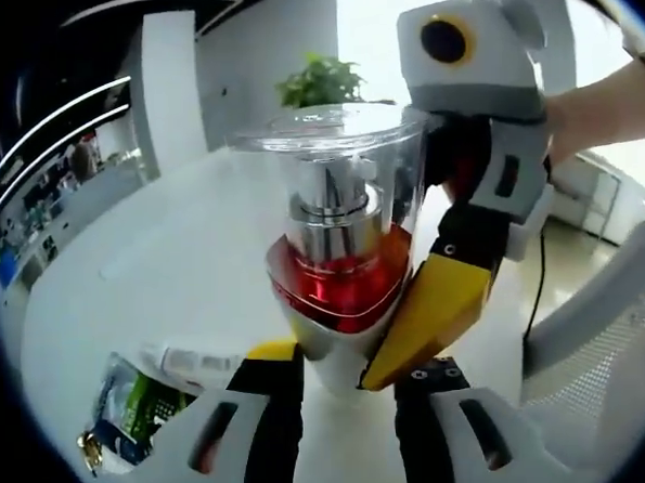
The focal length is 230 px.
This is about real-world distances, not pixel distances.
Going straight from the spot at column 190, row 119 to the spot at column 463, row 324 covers 293.2 centimetres.
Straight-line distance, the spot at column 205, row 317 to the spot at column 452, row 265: 22.7 centimetres.
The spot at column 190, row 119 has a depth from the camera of 206.2 centimetres.
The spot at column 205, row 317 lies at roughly 20.5 centimetres from the camera.
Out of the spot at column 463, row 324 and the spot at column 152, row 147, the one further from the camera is the spot at column 152, row 147.
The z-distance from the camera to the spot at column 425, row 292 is 6.1 centimetres.
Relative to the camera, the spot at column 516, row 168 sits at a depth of 6.2 centimetres.
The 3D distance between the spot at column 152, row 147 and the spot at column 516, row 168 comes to 276.4 centimetres.
